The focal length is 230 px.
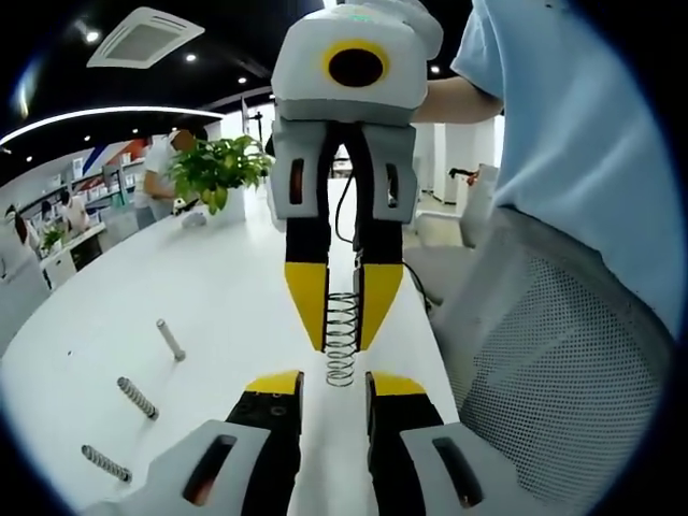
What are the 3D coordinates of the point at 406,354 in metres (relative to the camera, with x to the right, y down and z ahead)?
(0.074, 0.095, 0.225)

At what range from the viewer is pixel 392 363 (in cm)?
21.6

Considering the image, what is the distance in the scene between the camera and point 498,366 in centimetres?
16.4

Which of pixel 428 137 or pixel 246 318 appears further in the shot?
pixel 428 137

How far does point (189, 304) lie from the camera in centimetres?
31.3

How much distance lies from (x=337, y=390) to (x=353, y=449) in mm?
63

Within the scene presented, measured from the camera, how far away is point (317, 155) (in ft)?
0.356

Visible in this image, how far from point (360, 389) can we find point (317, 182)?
0.181 m

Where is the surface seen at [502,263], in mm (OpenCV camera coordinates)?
(172, -3, 193)

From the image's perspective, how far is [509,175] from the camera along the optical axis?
0.568 feet

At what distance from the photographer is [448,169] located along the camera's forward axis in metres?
3.825

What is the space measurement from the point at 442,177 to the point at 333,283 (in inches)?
180.94

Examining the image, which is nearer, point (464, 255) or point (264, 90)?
point (464, 255)

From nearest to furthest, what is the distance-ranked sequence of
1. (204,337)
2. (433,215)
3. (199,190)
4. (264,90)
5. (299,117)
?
(299,117), (204,337), (199,190), (433,215), (264,90)

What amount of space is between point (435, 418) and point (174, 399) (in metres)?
0.244

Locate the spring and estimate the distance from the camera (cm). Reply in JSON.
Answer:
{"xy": [340, 327], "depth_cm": 11.4}

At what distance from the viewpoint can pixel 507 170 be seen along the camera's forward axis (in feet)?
0.567

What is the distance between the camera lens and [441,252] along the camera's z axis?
109.3cm

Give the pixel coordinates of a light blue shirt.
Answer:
(581, 161)
